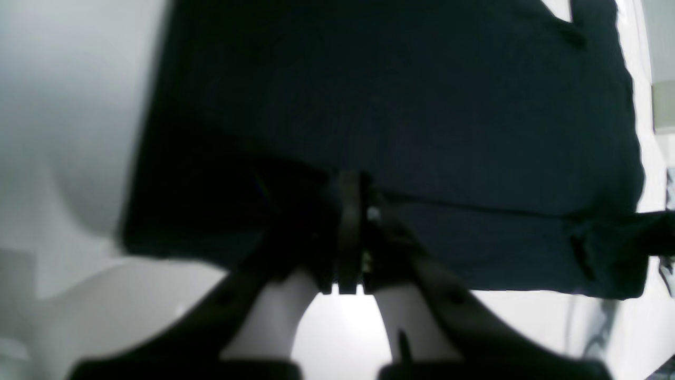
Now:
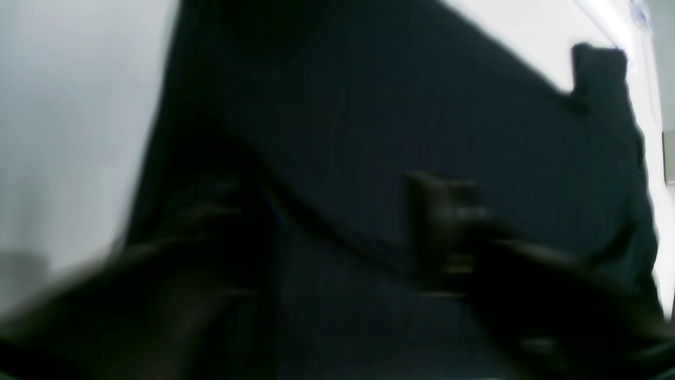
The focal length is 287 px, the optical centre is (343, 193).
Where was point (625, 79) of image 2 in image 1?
[617, 24]
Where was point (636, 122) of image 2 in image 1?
[625, 66]
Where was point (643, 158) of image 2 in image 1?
[632, 100]
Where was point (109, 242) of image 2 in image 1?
[133, 101]
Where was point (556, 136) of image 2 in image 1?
[551, 67]
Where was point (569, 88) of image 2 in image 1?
[565, 22]
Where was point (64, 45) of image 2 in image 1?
out of view
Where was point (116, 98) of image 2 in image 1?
out of view
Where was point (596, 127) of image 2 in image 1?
[589, 64]
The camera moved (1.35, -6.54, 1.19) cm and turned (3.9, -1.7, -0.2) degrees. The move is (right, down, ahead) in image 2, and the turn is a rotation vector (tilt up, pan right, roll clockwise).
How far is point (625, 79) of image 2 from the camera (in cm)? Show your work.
Same point in image 1: (617, 24)
Lens distortion: too large to triangulate
Depth ≈ 46.6 cm
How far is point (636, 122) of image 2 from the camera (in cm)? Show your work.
Same point in image 1: (625, 66)
Lens distortion: too large to triangulate
Depth ≈ 46.3 cm
